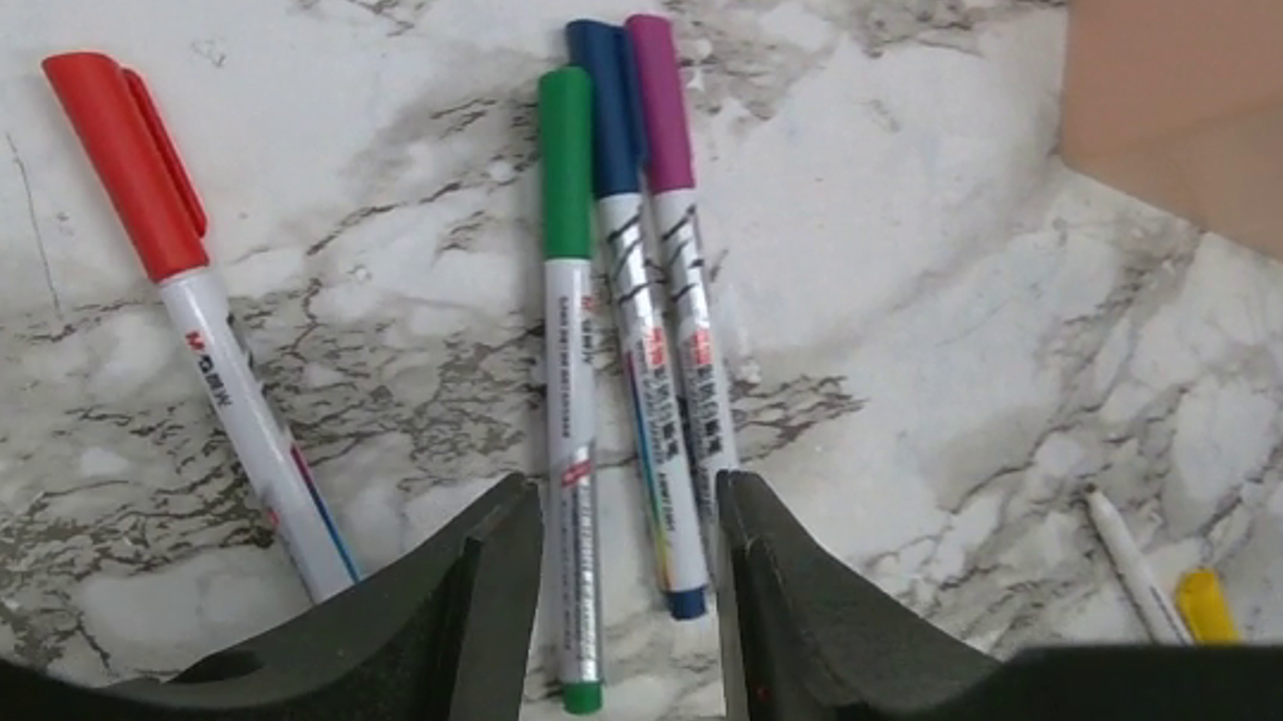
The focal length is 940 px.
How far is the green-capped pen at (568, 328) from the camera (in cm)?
20.5
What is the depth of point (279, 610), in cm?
18.1
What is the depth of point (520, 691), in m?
0.127
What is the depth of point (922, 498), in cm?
26.5
